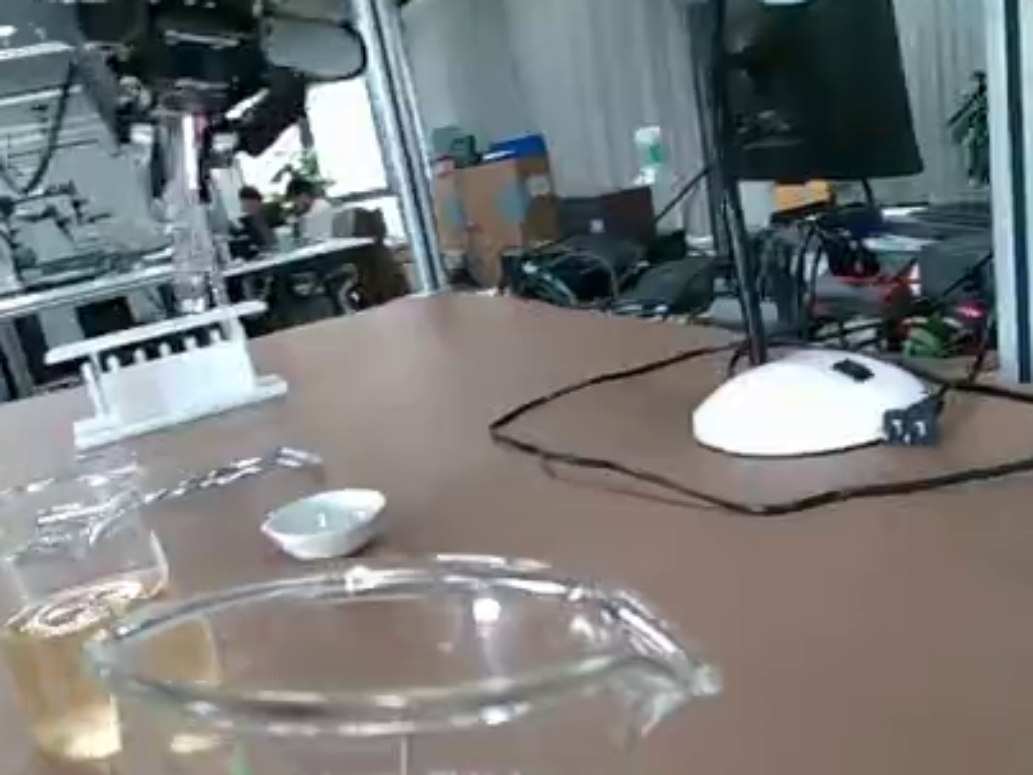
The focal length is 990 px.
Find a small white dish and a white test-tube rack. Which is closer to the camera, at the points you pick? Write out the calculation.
Small white dish: at (333, 525), depth: about 54.3 cm
White test-tube rack: at (203, 379), depth: about 103.1 cm
Depths: 54.3 < 103.1
Closer: small white dish
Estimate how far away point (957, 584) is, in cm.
38.5
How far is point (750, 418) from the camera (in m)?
0.58
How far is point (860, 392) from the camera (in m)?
0.55
